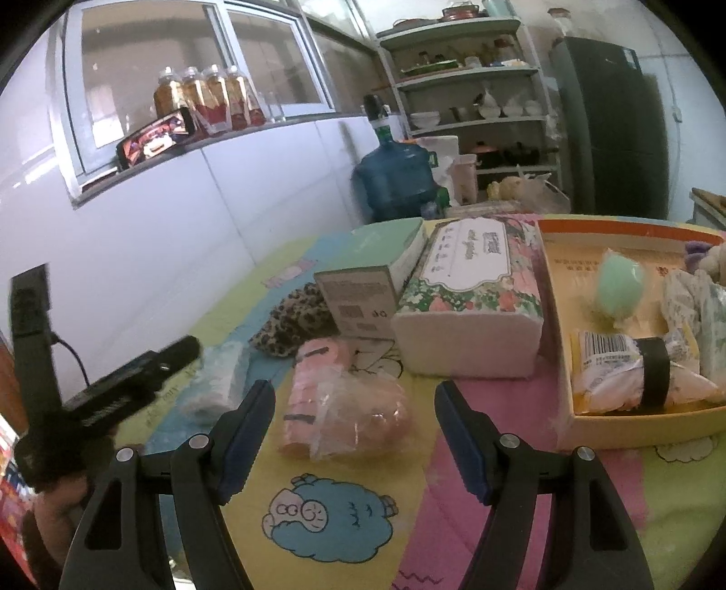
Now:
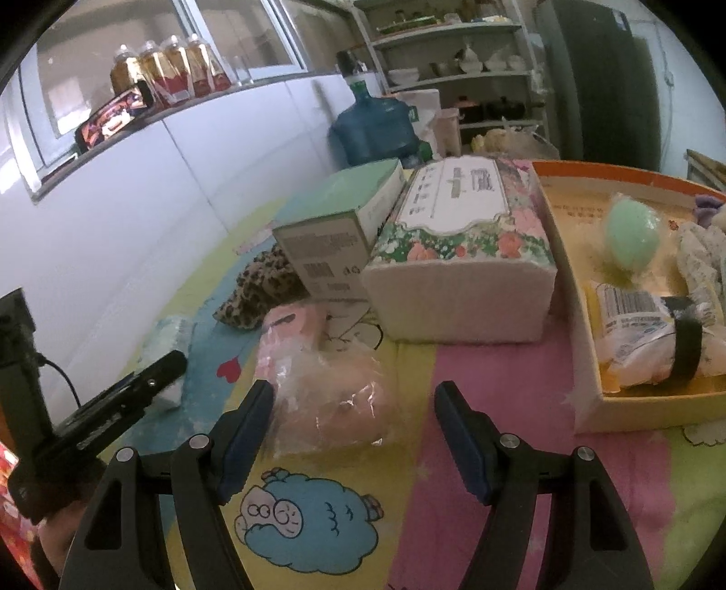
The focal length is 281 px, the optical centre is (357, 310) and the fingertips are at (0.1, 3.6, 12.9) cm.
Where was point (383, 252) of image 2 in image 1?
[410, 302]
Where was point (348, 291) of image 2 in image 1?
[375, 331]
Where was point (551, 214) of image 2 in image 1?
[548, 272]
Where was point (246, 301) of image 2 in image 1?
[281, 332]
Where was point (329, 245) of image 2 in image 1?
[362, 291]
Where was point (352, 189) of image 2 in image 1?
[384, 245]
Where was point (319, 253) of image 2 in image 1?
[353, 297]
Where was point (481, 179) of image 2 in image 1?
[490, 242]
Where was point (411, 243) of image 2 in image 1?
[432, 296]
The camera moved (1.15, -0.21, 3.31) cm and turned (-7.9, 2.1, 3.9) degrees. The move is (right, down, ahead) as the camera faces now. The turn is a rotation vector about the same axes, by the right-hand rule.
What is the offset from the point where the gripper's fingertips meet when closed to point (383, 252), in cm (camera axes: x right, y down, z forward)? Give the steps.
Match in image 1: (410, 302)
Lens distortion: small
Corrected for the turn = (410, 302) rotated by (7.9, -2.1, -3.9) degrees = (398, 260)
Disparity in x = 398 - 383 = 15 px
Pixels from centre = 398 - 357 = 41 px
Depth = (focal length * move right - pixels from centre * move ahead) / disparity = (281 * 1.15 - 41 * 3.31) / 15 = (323.15 - 135.71) / 15 = 187.44 / 15 = 12.5 cm
Right of the camera = (x - centre x) * depth / focal length = (383 - 357) * 12.5 / 281 = 1.2 cm
Down from the camera = (y - centre y) * depth / focal length = (252 - 310) * 12.5 / 281 = -2.6 cm
Offset = (right, down, depth) - fingertips = (1.2, -2.6, 12.5) - (0.1, 3.6, 12.9) = (1.1, -6.2, -0.4) cm
Would closing now pinch that exact spot? no
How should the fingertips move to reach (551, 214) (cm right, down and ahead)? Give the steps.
Match in image 1: (548, 272)
Lens distortion: too large to triangulate
Estimated depth ~ 13.2 cm
Right of the camera ~ 11.7 cm
Down from the camera ~ -5.8 cm
Offset = (right, down, depth) - fingertips = (11.7, -5.8, 13.2) - (0.1, 3.6, 12.9) = (11.6, -9.4, 0.3) cm
Would closing now pinch that exact spot? no
